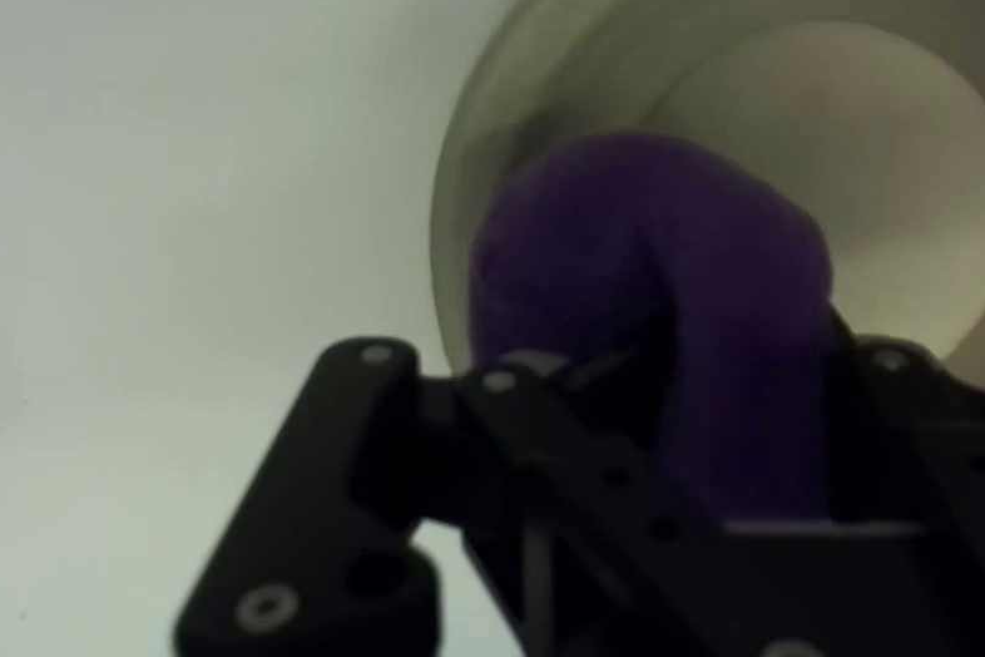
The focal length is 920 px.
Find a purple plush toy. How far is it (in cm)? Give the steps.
Position in the image: (634, 238)
Endpoints: (499, 195), (820, 401)
Size in pixels = √((820 − 499)² + (401 − 195)²) = 381 px
True size ≈ 6.3 cm
Depth = focal length × true size ÷ size in pixels = 920 × 6.3 ÷ 381 = 15.2 cm
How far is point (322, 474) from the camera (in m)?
0.102
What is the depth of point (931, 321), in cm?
20.7
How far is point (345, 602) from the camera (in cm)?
8.5
